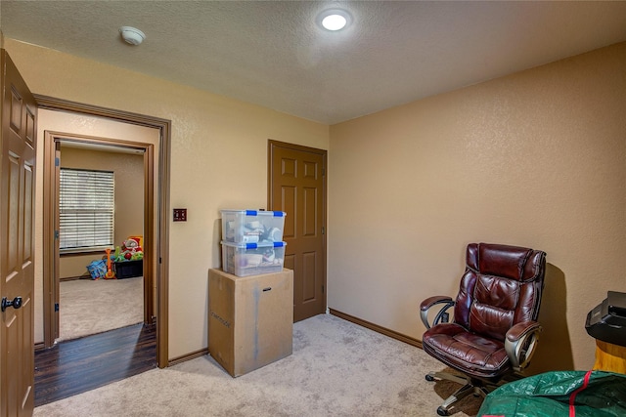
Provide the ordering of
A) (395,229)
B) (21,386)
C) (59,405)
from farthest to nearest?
(395,229) → (59,405) → (21,386)

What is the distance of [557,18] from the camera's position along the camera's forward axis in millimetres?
1671

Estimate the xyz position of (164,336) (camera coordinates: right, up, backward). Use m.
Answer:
(-1.30, -1.12, -2.56)

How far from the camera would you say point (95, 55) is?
2143mm

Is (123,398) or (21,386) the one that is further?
(123,398)

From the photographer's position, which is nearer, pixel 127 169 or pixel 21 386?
pixel 21 386

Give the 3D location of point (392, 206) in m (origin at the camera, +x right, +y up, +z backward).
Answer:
(0.87, 0.02, -3.20)

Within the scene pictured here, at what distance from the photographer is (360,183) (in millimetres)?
3527

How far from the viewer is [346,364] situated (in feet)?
8.57

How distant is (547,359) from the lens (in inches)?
87.0

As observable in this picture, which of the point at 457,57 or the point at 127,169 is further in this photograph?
the point at 127,169

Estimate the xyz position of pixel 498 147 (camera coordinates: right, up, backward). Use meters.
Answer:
(1.57, 0.51, -2.47)

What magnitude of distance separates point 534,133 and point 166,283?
130 inches

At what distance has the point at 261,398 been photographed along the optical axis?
2.14 meters

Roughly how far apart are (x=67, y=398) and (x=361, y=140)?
3.52 meters

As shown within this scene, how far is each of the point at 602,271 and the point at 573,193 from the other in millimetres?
562

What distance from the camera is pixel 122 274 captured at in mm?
5551

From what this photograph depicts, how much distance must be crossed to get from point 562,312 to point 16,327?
11.4 feet

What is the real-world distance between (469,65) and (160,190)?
9.05ft

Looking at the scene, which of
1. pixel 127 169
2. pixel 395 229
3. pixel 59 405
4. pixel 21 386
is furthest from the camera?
pixel 127 169

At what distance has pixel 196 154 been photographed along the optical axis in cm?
273

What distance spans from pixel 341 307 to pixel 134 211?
4948 mm

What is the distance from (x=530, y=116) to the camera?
2303mm
